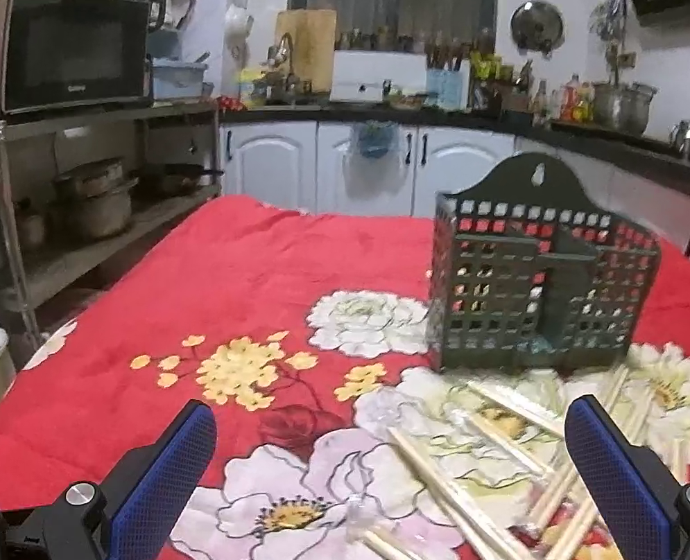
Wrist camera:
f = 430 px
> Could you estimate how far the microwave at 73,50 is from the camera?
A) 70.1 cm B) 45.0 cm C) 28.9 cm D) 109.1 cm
A
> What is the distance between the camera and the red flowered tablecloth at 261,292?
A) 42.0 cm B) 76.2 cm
A
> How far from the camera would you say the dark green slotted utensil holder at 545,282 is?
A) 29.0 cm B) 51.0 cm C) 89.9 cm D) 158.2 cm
A
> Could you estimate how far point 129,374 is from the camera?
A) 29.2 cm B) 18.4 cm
A
